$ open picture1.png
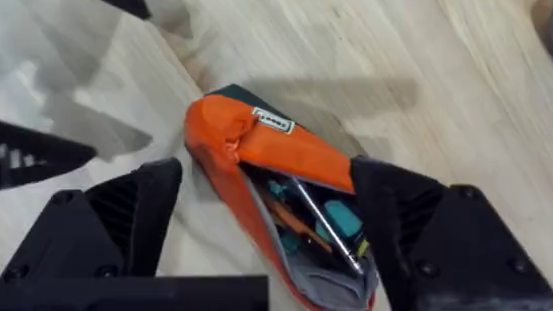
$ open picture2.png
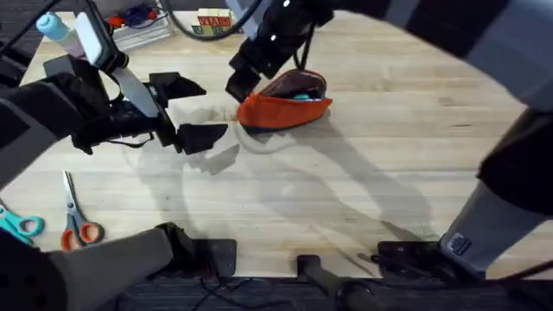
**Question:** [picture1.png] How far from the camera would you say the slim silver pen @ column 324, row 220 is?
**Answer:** about 32 centimetres

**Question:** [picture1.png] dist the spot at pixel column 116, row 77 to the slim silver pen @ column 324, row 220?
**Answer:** about 23 centimetres

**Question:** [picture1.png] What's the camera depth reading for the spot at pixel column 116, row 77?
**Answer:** about 34 centimetres

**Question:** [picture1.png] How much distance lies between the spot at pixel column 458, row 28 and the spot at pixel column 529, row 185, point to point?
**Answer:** about 17 centimetres

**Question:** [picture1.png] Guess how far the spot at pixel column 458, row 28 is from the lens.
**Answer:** about 35 centimetres

